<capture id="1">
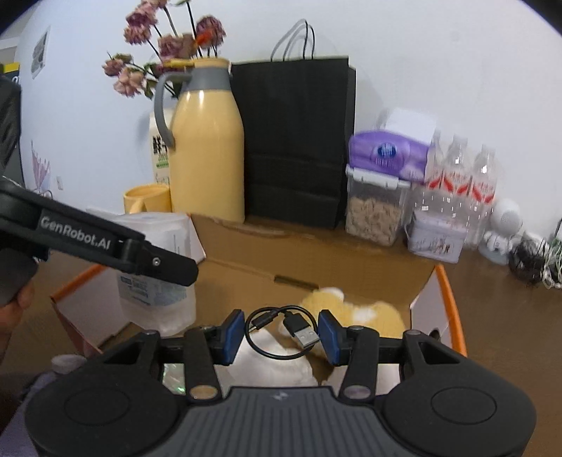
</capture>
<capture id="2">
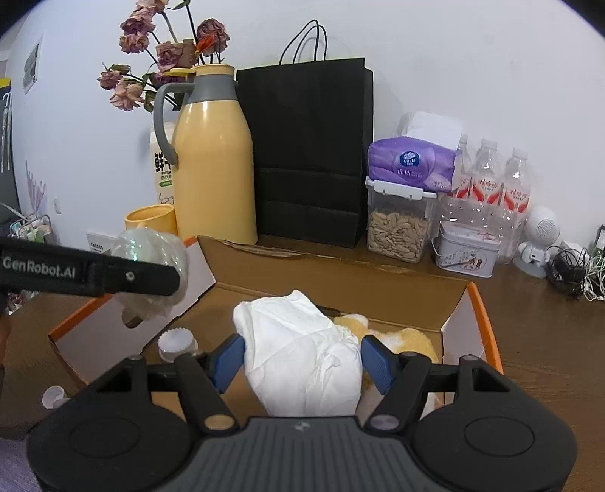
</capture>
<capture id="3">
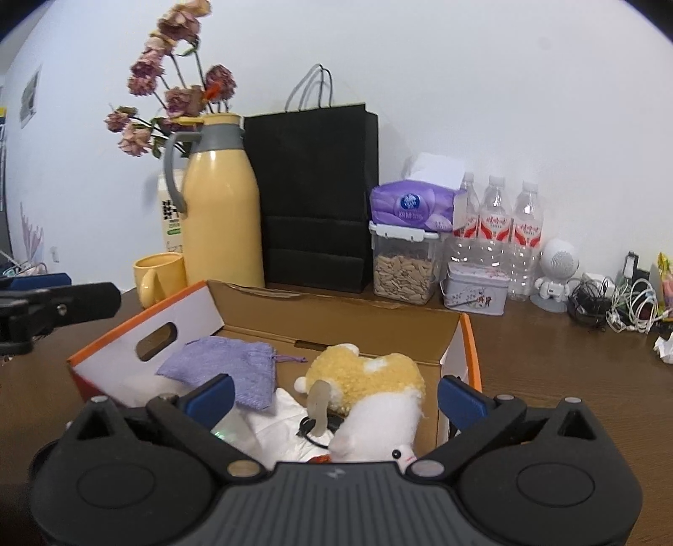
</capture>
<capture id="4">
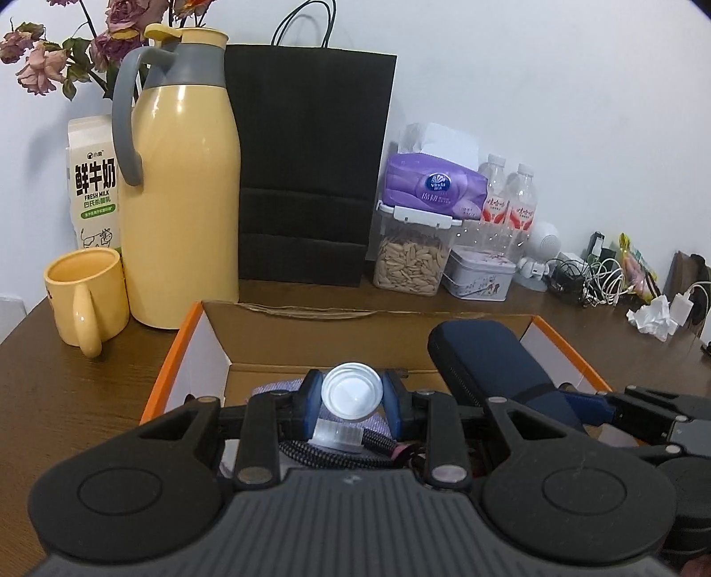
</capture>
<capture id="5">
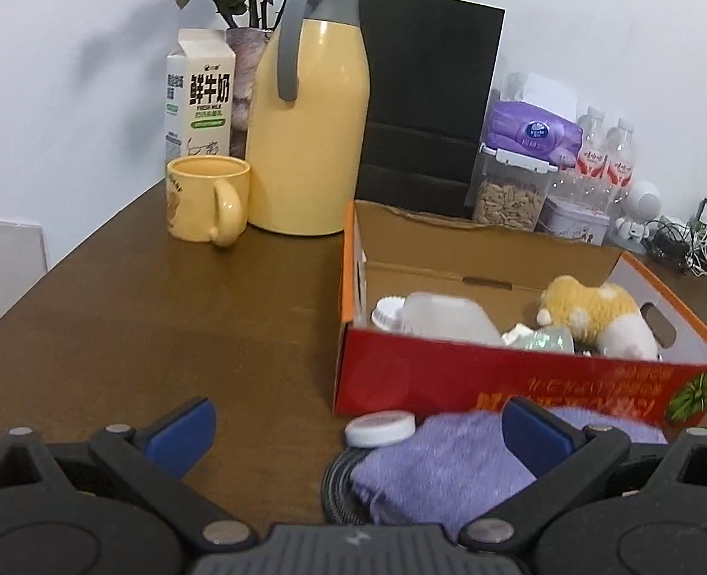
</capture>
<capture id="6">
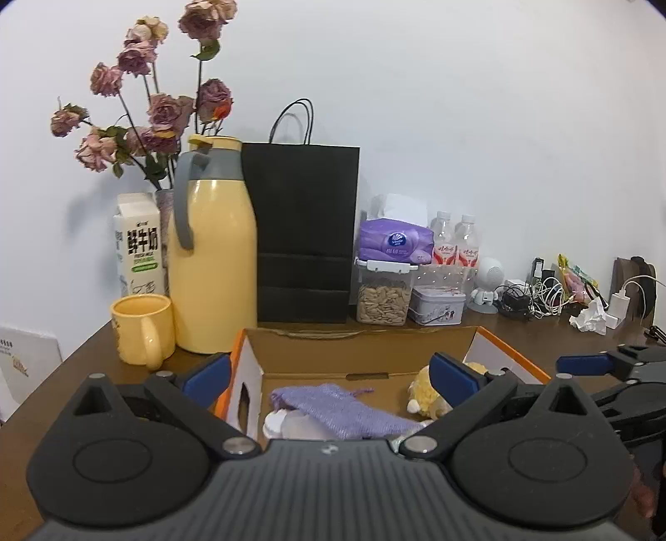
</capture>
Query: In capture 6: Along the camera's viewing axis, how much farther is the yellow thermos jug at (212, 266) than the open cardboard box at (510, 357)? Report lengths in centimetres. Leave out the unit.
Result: 6.3
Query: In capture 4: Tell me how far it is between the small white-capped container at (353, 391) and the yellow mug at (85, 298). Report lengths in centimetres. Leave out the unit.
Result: 26.1
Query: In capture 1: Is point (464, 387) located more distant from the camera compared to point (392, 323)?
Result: Nope
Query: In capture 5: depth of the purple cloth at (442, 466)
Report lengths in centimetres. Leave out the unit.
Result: 21.3
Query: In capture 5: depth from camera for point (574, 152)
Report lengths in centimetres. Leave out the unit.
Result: 56.2
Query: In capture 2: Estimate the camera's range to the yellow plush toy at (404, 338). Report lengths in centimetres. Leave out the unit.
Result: 19.5
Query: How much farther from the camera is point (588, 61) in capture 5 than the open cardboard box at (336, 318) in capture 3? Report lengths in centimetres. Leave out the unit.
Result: 26.9
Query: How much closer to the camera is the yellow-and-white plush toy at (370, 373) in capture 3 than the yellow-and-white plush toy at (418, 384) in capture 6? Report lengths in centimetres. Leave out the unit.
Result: 7.0
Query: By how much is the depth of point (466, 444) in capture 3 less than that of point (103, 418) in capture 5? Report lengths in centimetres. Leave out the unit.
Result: 17.9
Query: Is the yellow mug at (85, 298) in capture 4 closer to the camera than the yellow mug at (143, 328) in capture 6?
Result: Yep
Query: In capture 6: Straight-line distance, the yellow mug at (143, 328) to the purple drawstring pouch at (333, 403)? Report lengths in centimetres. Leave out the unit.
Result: 25.1
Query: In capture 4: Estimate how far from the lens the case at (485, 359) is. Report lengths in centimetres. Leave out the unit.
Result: 17.0
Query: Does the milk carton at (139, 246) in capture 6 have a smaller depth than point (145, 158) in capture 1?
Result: Yep
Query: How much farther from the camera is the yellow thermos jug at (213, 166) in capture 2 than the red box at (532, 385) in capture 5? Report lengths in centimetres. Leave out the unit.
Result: 10.7
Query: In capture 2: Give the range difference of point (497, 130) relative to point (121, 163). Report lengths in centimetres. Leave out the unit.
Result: -37.5
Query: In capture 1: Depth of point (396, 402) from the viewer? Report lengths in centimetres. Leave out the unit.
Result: 5.0
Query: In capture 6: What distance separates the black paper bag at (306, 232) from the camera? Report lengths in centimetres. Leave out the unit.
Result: 54.7
